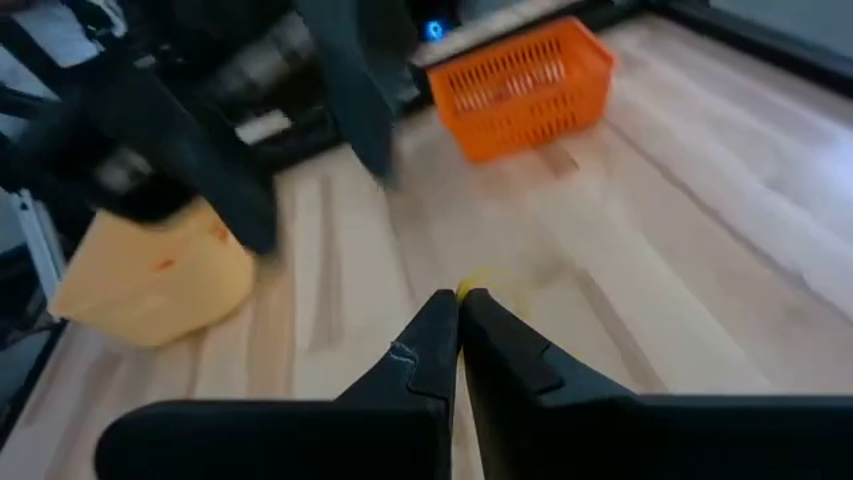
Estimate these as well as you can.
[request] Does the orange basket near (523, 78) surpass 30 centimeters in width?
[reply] No
